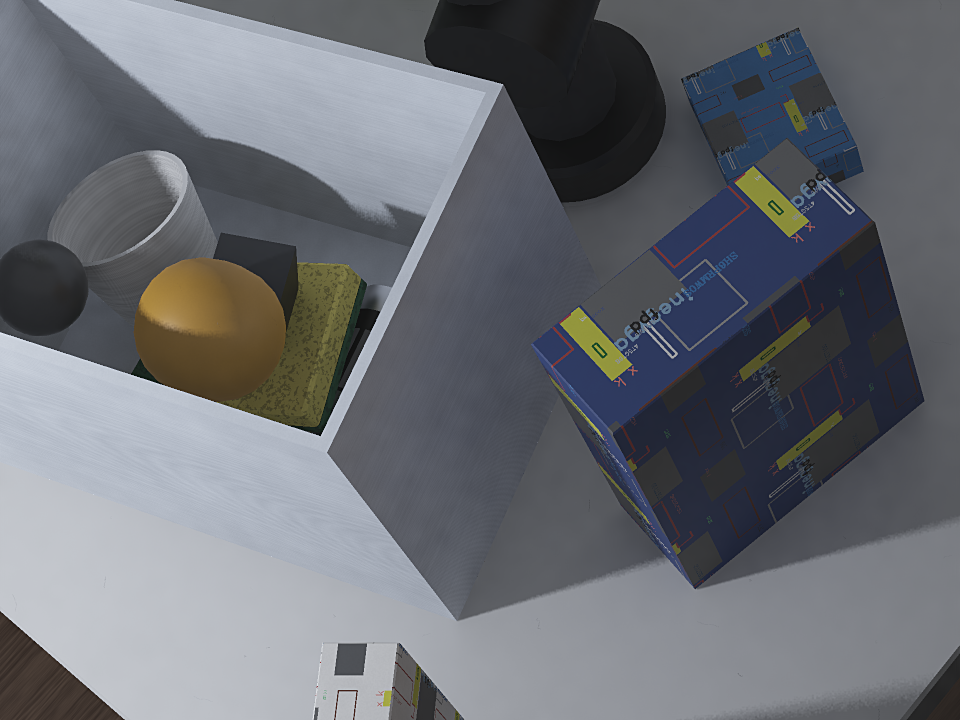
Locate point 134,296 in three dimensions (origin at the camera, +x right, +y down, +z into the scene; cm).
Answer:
(-18.4, -3.4, 142.6)

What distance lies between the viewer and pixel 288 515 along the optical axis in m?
1.342

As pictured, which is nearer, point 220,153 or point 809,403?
point 809,403

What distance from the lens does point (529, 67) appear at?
136.9cm

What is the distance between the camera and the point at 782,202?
1.228 metres

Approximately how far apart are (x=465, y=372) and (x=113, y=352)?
286mm

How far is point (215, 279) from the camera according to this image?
1314mm

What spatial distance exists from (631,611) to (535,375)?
133mm

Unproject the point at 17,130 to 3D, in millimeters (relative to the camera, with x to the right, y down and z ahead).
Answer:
(-249, -123, 1437)

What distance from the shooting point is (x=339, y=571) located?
4.612 ft

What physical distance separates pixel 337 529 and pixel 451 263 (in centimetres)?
15.2

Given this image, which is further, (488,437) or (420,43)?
(420,43)

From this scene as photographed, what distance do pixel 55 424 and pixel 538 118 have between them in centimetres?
30.8

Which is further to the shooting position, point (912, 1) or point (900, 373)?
point (912, 1)

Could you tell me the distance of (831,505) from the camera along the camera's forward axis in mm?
1369

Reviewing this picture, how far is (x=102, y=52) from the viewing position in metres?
1.428

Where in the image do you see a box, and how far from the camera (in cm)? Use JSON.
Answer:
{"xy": [771, 109], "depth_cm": 144.7}

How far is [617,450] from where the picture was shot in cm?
122.7
